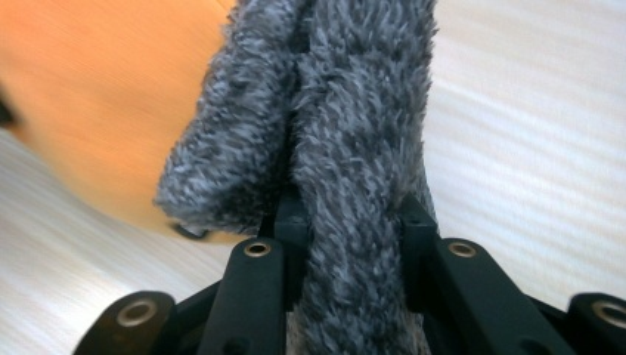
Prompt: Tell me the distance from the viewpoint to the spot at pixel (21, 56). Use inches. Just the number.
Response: 3.9

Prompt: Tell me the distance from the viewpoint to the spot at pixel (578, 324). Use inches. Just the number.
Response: 2.2

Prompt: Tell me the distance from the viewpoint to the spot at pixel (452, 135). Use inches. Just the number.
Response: 7.2

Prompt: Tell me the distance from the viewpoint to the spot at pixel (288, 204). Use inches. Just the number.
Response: 3.3

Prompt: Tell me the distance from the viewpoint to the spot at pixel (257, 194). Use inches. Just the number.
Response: 3.5

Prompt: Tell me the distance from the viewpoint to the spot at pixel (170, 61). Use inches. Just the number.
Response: 3.4

